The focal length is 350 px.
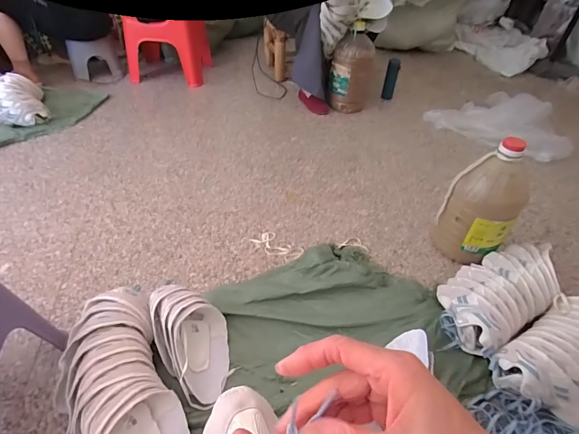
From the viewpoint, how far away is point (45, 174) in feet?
4.704

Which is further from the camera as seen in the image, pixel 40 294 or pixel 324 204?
pixel 324 204

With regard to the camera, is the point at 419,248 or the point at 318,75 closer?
the point at 419,248

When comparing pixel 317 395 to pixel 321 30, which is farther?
pixel 321 30

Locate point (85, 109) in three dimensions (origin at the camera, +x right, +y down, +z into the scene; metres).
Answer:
(-1.052, -0.558, 1.827)

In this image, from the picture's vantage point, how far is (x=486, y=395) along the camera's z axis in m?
0.898

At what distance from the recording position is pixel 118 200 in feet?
4.405

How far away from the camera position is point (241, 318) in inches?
39.39

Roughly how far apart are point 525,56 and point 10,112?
2795 mm

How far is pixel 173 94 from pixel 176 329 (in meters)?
1.563

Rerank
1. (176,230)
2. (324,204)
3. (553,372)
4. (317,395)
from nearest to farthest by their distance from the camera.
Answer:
(317,395) < (553,372) < (176,230) < (324,204)

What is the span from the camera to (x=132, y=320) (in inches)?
33.73

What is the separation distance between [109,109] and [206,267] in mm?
1230

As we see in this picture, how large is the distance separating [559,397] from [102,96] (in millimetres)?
2275

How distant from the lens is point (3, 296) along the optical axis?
719 millimetres

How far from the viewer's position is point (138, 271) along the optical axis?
3.639 feet

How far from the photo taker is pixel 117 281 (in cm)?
107.6

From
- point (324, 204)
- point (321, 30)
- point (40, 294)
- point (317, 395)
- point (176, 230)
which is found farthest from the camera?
point (321, 30)

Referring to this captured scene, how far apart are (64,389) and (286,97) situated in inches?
66.80

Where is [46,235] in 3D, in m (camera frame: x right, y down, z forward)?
(-0.828, 0.065, 1.207)

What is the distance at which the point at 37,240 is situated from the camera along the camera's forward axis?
46.97 inches

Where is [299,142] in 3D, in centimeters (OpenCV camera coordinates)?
(4.7, -35.4, 168.3)

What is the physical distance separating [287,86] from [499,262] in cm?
150.0
